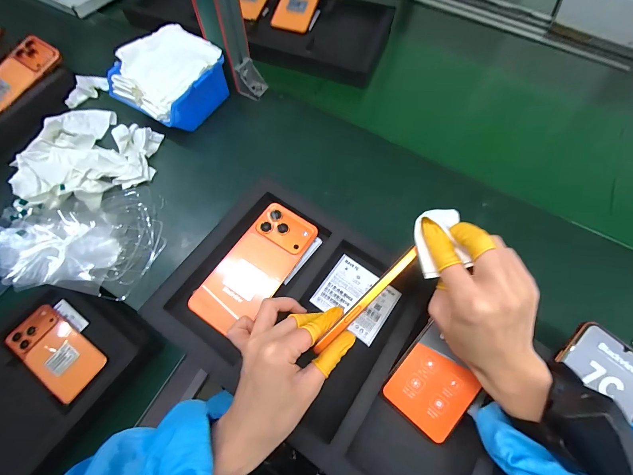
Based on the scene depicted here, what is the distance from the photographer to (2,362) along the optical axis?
43.4cm

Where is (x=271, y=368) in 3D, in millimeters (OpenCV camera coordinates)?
(-35, 102, 221)

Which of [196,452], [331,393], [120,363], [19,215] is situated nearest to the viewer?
[196,452]

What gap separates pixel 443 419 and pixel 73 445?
0.52 m

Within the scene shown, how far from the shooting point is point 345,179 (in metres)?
0.45

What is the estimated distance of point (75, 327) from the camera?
0.47 metres

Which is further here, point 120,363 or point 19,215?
point 120,363

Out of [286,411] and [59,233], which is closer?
[286,411]

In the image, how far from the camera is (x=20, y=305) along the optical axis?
474mm

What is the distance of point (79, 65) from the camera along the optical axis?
453 mm

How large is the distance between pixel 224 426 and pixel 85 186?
0.35m

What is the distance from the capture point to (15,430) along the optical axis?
39.8 centimetres

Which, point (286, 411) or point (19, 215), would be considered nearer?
point (286, 411)

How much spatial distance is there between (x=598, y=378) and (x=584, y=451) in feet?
0.46

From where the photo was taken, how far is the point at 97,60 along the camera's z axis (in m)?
0.48

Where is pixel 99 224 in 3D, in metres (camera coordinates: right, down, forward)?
(-0.280, -0.017, 0.366)

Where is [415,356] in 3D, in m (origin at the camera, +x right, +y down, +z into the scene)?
(0.102, 0.123, 0.295)

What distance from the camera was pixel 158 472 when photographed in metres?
0.22

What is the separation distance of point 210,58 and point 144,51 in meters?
0.09

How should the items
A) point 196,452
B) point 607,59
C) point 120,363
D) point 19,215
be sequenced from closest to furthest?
point 196,452 → point 19,215 → point 120,363 → point 607,59

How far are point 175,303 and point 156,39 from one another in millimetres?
377

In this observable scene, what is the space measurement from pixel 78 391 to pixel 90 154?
0.35 meters

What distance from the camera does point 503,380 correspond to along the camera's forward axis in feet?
0.75
